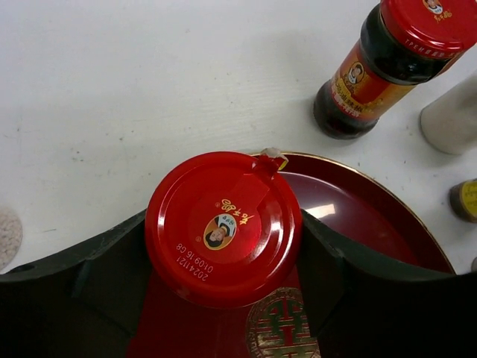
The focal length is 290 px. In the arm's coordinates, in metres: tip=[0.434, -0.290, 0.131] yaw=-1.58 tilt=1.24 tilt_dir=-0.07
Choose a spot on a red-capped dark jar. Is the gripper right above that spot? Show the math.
Red-capped dark jar: at (222, 224)
Spot straight below the gripper: (223, 215)
Offset right in the picture: about -0.004 m
Offset up in the picture: about -0.010 m
Picture right, in the arm's axes = (cos(yaw), sin(yaw)) = (cos(-1.58), sin(-1.58)) = (-0.009, -1.000)
Picture up, in the arm's axes = (-sin(yaw), cos(yaw)) = (1.000, -0.009)
Move = offset right * picture right + offset up * picture up = -0.004 * (-0.009, -1.000) + (-0.010) * (1.000, -0.009) = (-0.010, 0.004) m
Target = tip + move = (0.434, -0.290) + (-0.010, 0.004) = (0.424, -0.286) m
Distance to move = sqrt((-0.010)^2 + 0.004^2) = 0.011 m
Lined up (within 0.02 m)? 0.011 < 0.02, so yes
